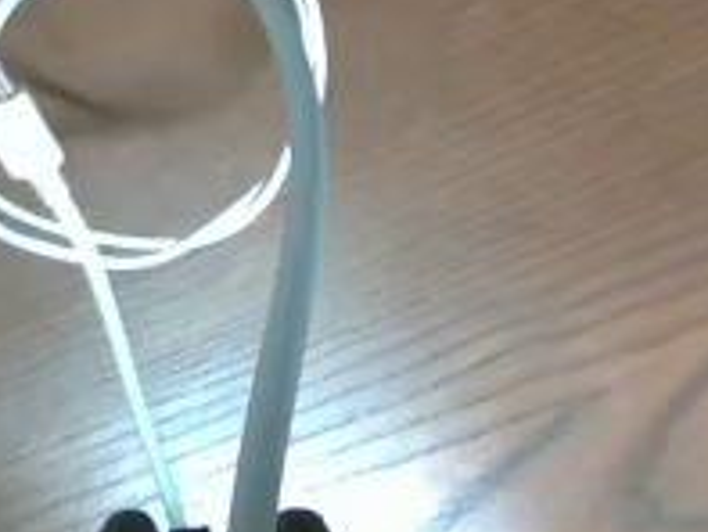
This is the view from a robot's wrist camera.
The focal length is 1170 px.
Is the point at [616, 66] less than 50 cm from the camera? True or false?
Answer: True
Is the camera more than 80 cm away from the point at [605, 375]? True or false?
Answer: False
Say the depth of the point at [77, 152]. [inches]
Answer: 12.9 in
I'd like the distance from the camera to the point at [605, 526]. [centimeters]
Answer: 40.1 cm
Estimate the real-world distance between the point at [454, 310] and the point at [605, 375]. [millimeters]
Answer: 57 mm
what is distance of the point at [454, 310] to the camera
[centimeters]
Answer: 37.0 cm
